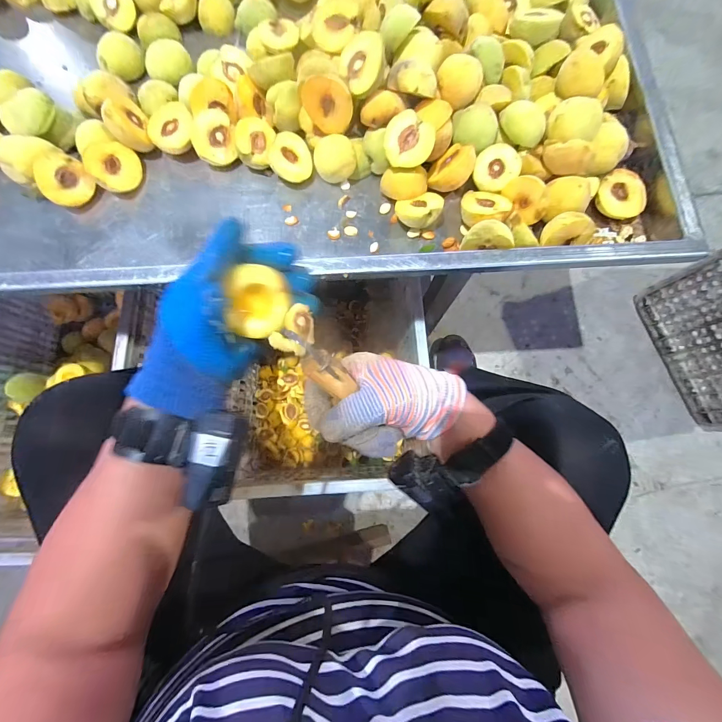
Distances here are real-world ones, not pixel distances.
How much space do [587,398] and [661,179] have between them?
0.50m

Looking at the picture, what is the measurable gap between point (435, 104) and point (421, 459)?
1.382ft

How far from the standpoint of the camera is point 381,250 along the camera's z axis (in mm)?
442

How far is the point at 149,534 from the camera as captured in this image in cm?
23.8

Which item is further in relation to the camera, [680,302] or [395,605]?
[680,302]

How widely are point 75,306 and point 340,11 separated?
79.9cm

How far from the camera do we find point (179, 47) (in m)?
0.48

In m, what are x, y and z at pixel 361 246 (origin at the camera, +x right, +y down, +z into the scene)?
(0.001, -0.149, 0.443)

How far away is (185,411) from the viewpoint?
0.25m

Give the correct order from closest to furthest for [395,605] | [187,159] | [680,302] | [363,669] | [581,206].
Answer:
[363,669]
[395,605]
[581,206]
[187,159]
[680,302]

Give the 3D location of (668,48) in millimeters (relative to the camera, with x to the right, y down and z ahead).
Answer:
(945, -960, 1045)

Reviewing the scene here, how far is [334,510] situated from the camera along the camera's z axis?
2.441 feet

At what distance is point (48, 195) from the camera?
1.394ft

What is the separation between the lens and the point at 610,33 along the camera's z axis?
433mm

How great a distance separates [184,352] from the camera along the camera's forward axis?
24.7 cm

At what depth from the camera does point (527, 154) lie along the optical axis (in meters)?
0.43

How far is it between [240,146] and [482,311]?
1.972 ft

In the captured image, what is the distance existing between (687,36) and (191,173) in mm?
1619

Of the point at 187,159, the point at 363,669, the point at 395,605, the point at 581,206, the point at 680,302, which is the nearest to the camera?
the point at 363,669

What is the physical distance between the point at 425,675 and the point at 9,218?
2.237ft

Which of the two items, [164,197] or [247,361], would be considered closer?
[247,361]

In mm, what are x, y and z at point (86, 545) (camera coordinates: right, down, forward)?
(-178, 120, 221)
